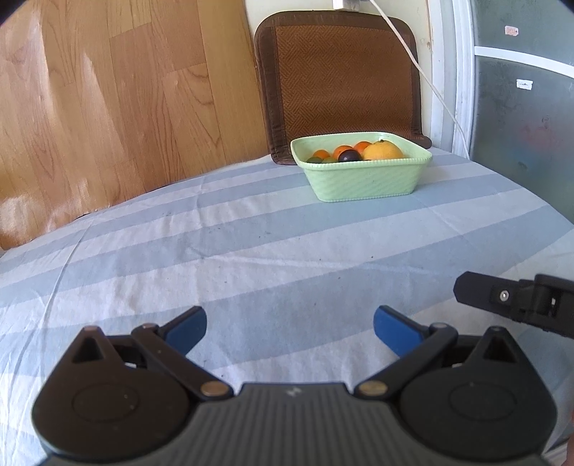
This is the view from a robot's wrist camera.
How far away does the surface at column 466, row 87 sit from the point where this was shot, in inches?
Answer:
In camera coordinates, the surface at column 466, row 87 has a depth of 17.1 inches.
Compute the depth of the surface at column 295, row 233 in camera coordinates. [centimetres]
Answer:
The z-distance from the camera to the surface at column 295, row 233 is 27.6 centimetres.
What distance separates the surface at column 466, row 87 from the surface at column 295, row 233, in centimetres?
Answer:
Straight-line distance, the surface at column 466, row 87 to the surface at column 295, row 233: 54.6 centimetres.
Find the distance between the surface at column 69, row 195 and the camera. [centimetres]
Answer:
From where the picture was taken, the surface at column 69, row 195 is about 41.9 centimetres away.
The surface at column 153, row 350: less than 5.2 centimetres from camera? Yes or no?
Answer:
No.
